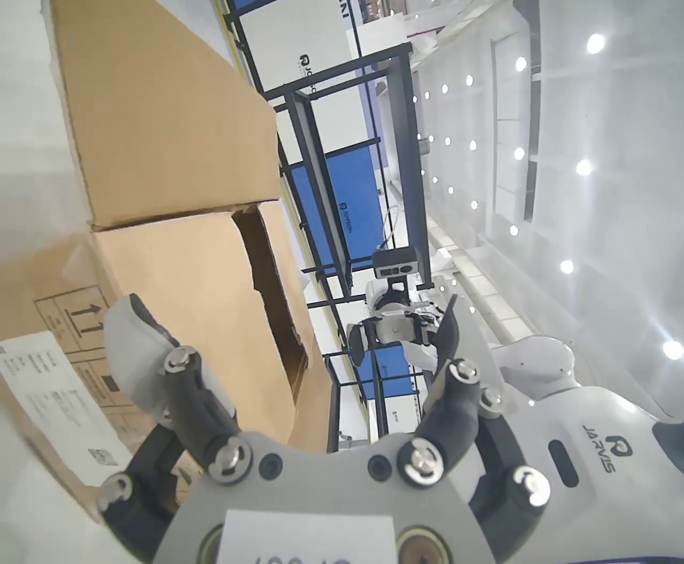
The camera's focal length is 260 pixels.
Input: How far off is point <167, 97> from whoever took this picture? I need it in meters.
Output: Approximately 0.141m.
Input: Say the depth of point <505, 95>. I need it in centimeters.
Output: Depth: 423.3cm.
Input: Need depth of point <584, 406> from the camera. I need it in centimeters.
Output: Its depth is about 38.8cm.
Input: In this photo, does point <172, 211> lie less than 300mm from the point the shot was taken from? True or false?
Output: True.
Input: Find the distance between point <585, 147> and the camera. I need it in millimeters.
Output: Maybe 3288mm.
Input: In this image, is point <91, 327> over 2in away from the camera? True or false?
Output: True.
